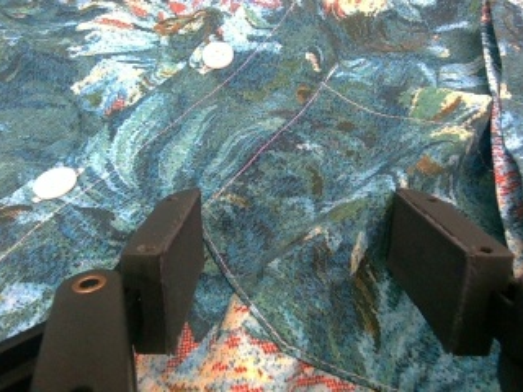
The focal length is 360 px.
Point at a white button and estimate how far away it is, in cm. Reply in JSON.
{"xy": [53, 183], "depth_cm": 11.2}
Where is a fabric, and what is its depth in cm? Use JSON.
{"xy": [435, 97], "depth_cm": 11.8}
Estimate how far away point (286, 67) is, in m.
0.14
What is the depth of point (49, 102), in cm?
14.2
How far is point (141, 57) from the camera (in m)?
0.15
